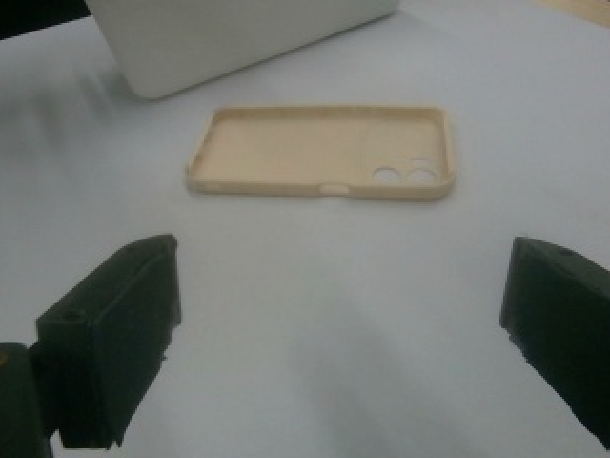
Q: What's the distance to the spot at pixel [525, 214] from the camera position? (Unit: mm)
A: 230 mm
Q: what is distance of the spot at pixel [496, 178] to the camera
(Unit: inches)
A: 9.8 in
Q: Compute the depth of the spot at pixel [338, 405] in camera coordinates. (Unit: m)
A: 0.175 m
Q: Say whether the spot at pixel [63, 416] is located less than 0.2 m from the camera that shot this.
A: Yes
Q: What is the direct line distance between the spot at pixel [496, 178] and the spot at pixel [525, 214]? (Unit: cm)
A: 3.1 cm
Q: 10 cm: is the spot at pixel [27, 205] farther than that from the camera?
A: Yes
